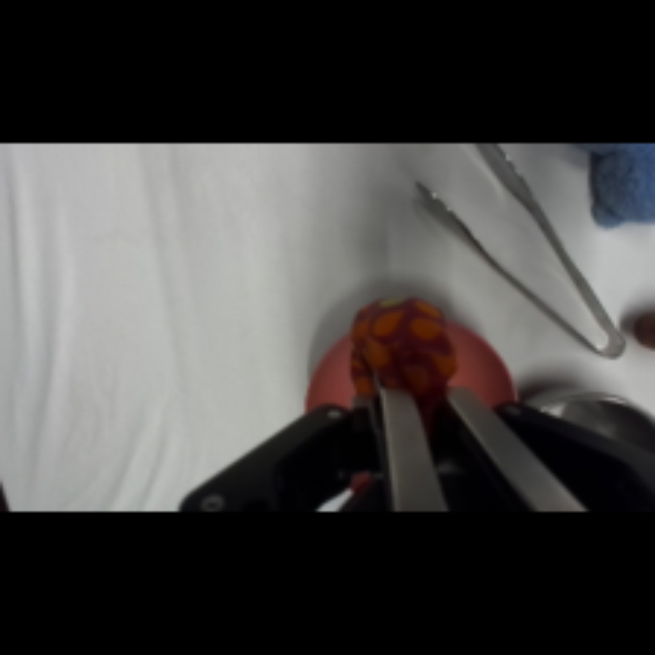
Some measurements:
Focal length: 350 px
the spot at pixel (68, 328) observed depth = 14.5 inches
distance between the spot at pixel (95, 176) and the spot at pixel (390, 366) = 14.1 inches
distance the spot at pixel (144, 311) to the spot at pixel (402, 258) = 10.2 inches
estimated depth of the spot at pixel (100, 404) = 15.1 inches
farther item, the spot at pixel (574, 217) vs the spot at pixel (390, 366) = the spot at pixel (574, 217)
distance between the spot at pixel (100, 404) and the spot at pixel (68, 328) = 3.4 inches
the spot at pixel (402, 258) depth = 12.7 inches
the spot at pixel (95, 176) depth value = 13.1 inches
